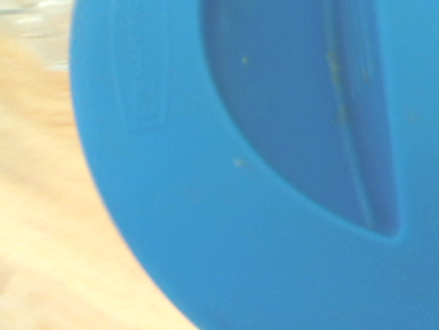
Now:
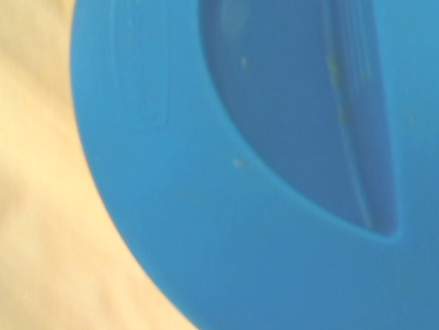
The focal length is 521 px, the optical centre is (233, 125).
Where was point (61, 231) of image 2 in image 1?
[55, 301]
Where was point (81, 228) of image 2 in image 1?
[73, 295]
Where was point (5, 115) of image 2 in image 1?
out of view
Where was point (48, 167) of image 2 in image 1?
[36, 240]
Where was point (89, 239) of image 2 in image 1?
[82, 305]
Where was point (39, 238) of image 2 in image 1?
[34, 311]
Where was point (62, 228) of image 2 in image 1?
[55, 297]
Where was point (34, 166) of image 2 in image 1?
[23, 241]
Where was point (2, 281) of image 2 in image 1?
out of view
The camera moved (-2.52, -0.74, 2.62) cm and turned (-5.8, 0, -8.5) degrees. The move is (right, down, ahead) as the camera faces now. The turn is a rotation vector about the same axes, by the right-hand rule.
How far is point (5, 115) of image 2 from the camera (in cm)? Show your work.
Same point in image 1: out of view, so can't triangulate
Estimated depth ≈ 40.4 cm
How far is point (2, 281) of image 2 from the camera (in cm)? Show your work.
Same point in image 1: out of view, so can't triangulate
Estimated depth ≈ 39.0 cm
